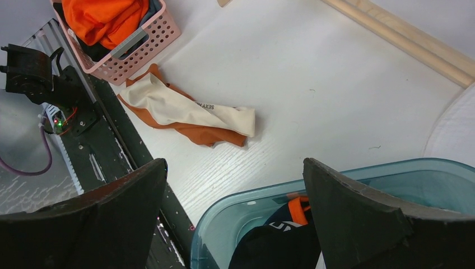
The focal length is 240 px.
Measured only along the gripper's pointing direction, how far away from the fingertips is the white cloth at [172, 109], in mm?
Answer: Approx. 239 mm.
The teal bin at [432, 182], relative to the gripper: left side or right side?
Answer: I'd say right.
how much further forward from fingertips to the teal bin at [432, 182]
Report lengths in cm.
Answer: That'd be 5.8 cm.
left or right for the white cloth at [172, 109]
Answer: Left, no doubt.
